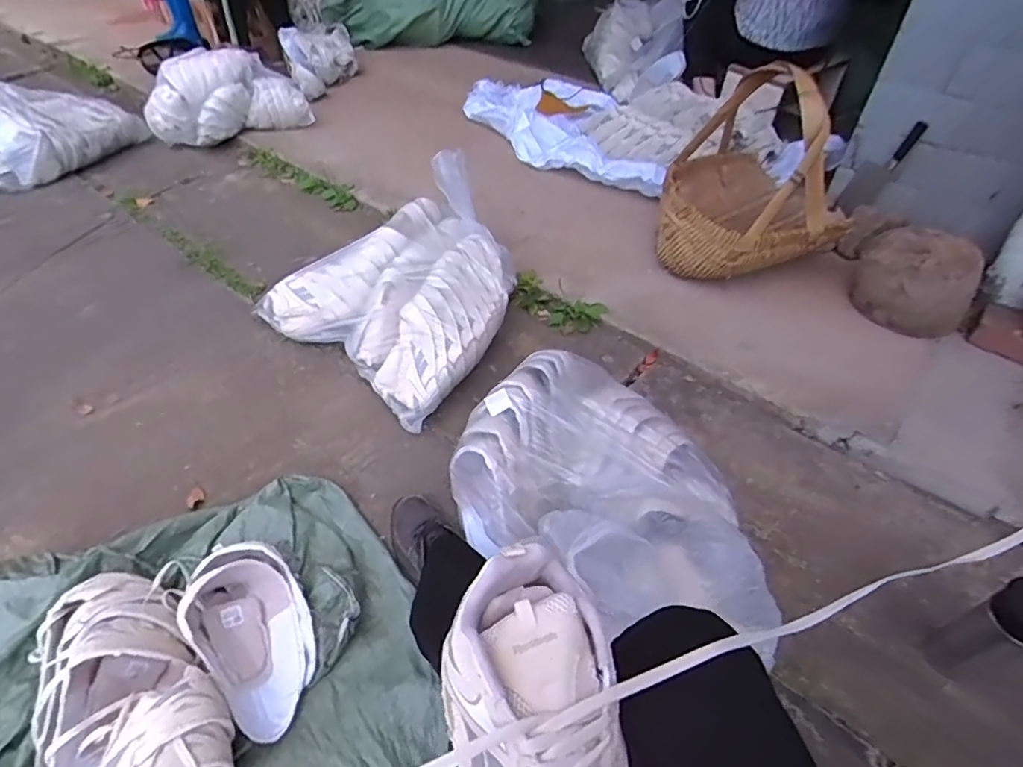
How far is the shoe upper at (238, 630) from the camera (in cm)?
77.9
